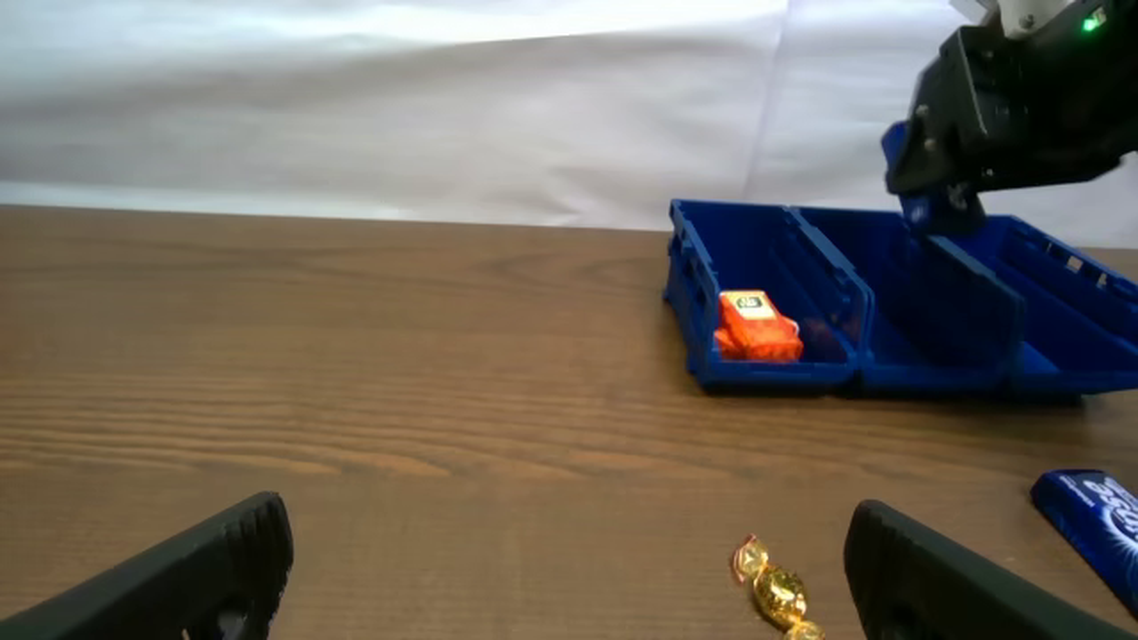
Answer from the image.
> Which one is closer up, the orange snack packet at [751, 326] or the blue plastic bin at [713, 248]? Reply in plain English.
The orange snack packet, it seems.
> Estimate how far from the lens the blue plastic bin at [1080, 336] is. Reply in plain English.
It's 39.6 cm away.
